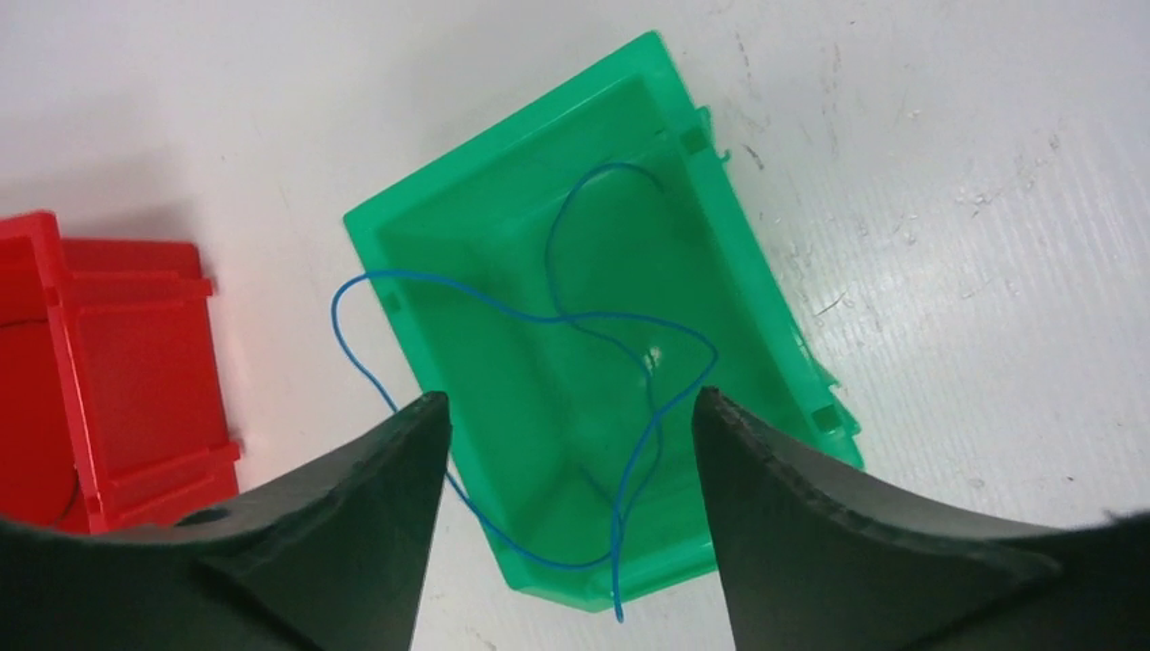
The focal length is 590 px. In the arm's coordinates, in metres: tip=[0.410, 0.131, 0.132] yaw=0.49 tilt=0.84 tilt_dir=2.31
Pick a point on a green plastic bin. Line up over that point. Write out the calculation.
Green plastic bin: at (657, 250)
Going straight down, the gripper lands at: (642, 351)
Offset right in the image ~ 0.007 m
Offset up in the image ~ 0.044 m
Image right, in the arm's axes = (cos(yaw), sin(yaw)) = (cos(0.49), sin(0.49)) = (0.882, 0.471)
Image up, in the arm's axes = (-sin(yaw), cos(yaw)) = (-0.471, 0.882)
Move = offset right * image right + offset up * image up = 0.007 * (0.882, 0.471) + 0.044 * (-0.471, 0.882) = (-0.015, 0.042) m
New position = tip + move = (0.410, 0.131) + (-0.015, 0.042) = (0.395, 0.173) m
Length of the move = sqrt((-0.015)**2 + 0.042**2) = 0.045 m
Lined up before the move (within 0.02 m)? 0.045 >= 0.02, so no
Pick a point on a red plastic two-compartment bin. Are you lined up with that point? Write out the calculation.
Red plastic two-compartment bin: at (117, 446)
Going straight down, the gripper lands at: (642, 351)
Offset right in the image ~ -0.221 m
Offset up in the image ~ -0.040 m
Image right, in the arm's axes = (cos(yaw), sin(yaw)) = (cos(0.49), sin(0.49)) = (0.882, 0.471)
Image up, in the arm's axes = (-sin(yaw), cos(yaw)) = (-0.471, 0.882)
Move = offset right * image right + offset up * image up = -0.221 * (0.882, 0.471) + (-0.040) * (-0.471, 0.882) = (-0.176, -0.139) m
New position = tip + move = (0.410, 0.131) + (-0.176, -0.139) = (0.234, -0.008) m
Length of the move = sqrt((-0.176)**2 + (-0.139)**2) = 0.224 m
Lined up (within 0.02 m)? 0.224 >= 0.02, so no
